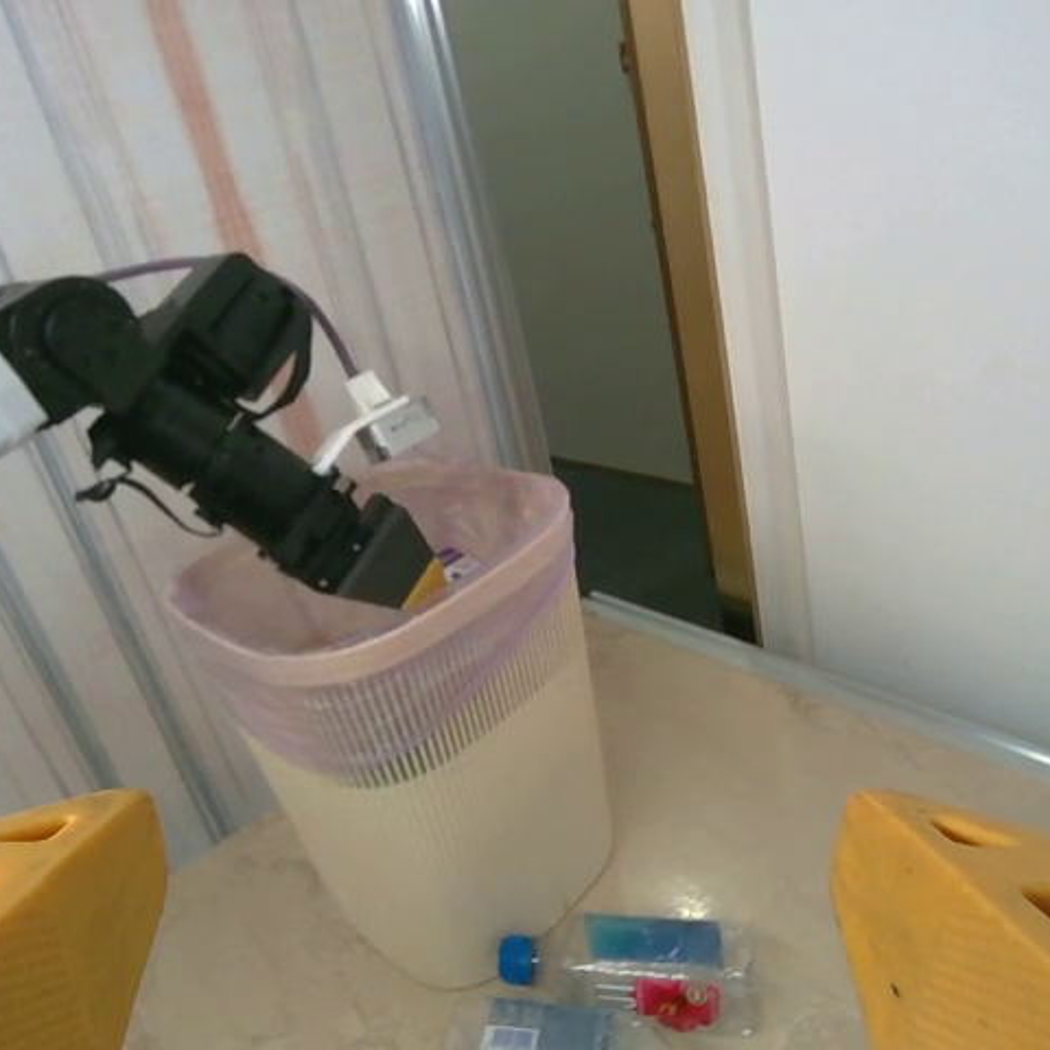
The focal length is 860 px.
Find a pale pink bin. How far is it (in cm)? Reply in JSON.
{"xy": [425, 742], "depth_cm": 50.1}
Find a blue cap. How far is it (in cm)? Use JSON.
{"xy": [519, 961], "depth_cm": 56.2}
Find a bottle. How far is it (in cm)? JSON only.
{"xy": [674, 972], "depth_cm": 53.1}
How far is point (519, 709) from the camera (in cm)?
54.3
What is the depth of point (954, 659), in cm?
77.9
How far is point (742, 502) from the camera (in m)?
0.901
